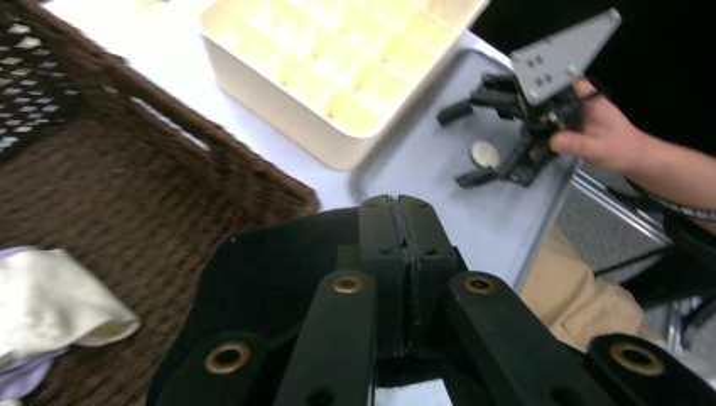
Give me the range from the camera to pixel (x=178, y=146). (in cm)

around 29.4 cm

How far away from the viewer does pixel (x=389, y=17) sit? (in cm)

around 46.3 cm

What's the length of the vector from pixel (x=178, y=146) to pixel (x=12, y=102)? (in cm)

around 13.6 cm

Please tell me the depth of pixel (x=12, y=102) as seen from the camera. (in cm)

around 29.1 cm

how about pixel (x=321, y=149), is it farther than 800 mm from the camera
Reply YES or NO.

NO

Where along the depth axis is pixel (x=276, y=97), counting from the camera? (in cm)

around 32.9 cm

